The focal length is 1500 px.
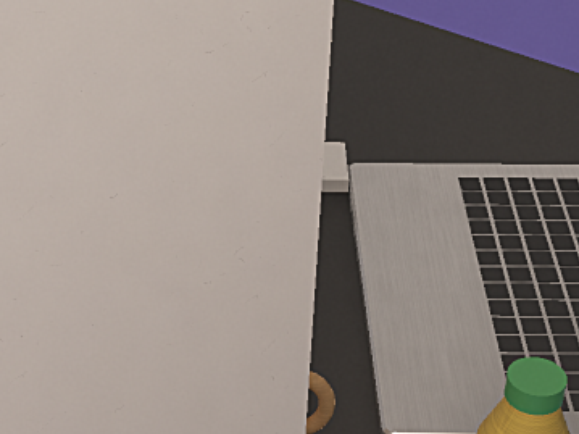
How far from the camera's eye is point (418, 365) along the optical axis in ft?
3.20

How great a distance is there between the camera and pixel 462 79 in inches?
51.44

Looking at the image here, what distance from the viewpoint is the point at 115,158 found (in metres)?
0.44

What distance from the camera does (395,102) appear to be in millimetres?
1271

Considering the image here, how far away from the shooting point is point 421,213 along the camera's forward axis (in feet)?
3.66
